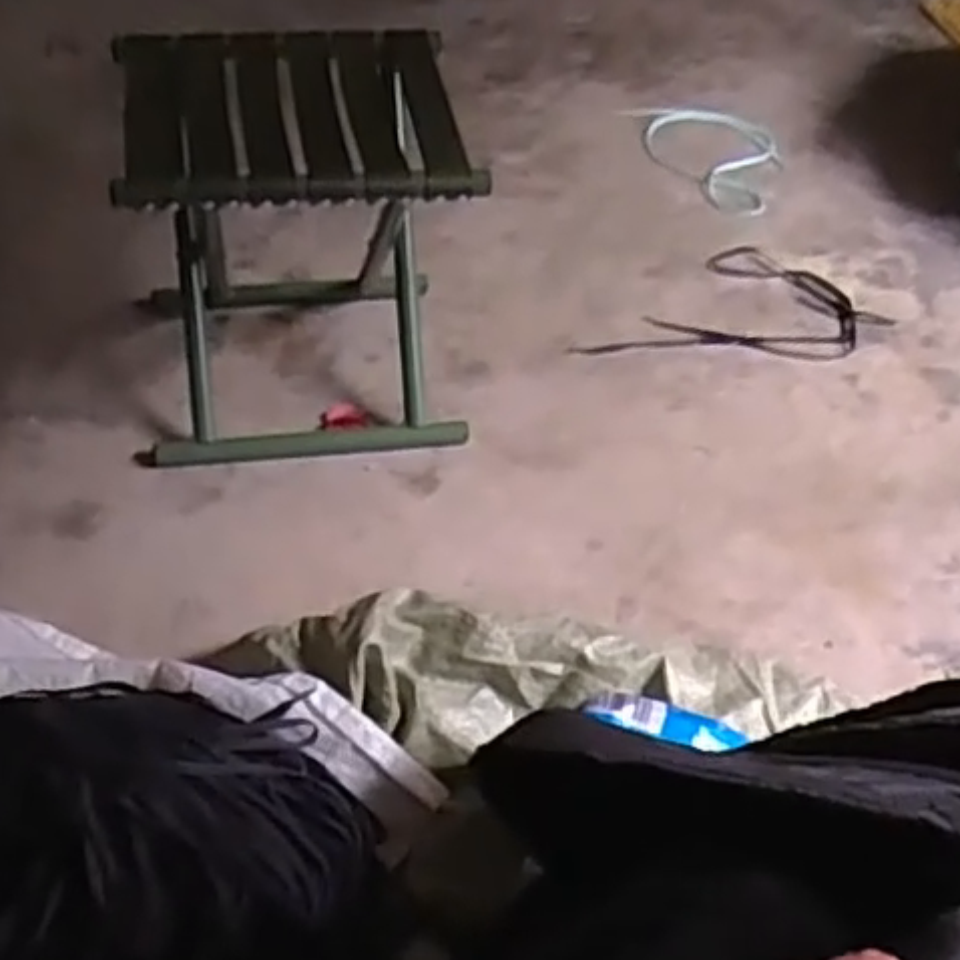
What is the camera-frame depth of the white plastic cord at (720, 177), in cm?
158.4
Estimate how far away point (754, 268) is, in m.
1.35
